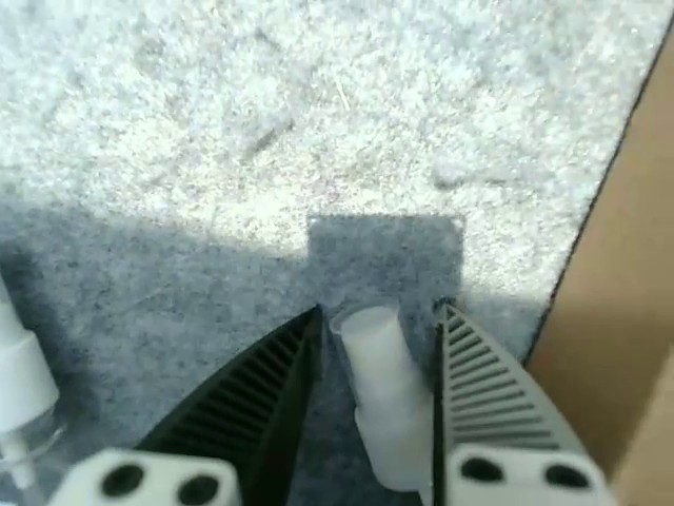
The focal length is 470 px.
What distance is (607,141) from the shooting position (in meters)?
0.131

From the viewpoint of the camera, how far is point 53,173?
0.137 meters

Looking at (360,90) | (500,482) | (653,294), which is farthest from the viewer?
(360,90)

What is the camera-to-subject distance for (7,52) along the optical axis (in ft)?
0.418

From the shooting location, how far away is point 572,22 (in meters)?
0.122

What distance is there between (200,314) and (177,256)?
2.0cm

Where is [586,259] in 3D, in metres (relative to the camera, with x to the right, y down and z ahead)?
(0.070, 0.002, 0.133)

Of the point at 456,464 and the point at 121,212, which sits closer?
the point at 456,464

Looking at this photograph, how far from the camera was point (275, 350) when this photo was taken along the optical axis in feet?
0.380

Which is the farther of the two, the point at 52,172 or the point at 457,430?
the point at 52,172

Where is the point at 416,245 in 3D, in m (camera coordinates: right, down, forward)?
(0.024, -0.002, 0.142)

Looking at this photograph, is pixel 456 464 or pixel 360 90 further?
pixel 360 90

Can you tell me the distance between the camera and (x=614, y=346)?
0.115 metres

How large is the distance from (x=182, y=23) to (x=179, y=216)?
52mm

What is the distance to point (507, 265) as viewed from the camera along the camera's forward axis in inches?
5.62

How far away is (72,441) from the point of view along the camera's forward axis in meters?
0.166

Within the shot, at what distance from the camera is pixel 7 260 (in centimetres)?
14.6

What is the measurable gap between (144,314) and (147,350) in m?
0.013

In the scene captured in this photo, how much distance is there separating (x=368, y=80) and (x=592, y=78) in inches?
2.33

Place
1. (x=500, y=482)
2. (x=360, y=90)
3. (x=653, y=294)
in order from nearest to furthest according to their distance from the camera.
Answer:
(x=500, y=482) → (x=653, y=294) → (x=360, y=90)

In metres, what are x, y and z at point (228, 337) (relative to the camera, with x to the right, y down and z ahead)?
(-0.035, 0.028, 0.153)

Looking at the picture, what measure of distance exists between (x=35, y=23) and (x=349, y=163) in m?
0.091

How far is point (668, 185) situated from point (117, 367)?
0.541ft
